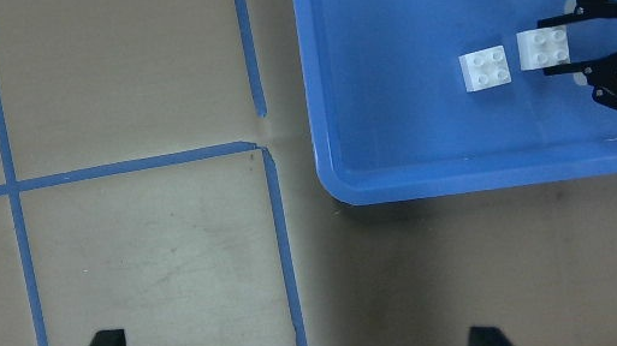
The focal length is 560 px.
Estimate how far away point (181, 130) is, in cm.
51.0
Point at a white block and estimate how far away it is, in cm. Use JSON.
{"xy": [485, 66], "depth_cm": 46.9}
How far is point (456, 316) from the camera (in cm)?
49.9
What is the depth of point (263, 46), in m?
0.50
